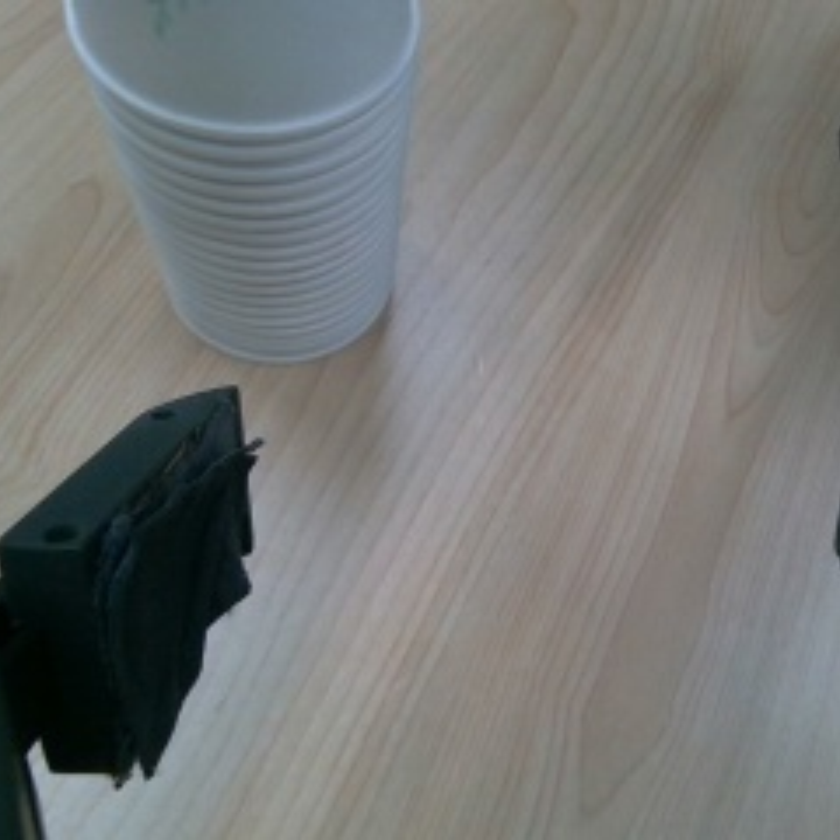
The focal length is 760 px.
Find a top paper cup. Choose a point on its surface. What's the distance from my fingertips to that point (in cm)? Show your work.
Where the fingertips would meet: pixel (536, 433), depth: about 11.2 cm
Top paper cup: pixel (243, 71), depth: about 13.8 cm
Forward = object depth - fingertip depth = 13.8 - 11.2 = 2.6 cm
Right of the fingertips: about -5.1 cm
Down from the fingertips: about -6.6 cm
Distance = sqrt(forward^2 + right^2 + down^2) = sqrt(2.6^2 + (-5.1)^2 + (-6.6)^2) = 8.7 cm
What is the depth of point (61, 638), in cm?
6.6
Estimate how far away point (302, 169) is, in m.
0.161
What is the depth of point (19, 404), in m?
0.216
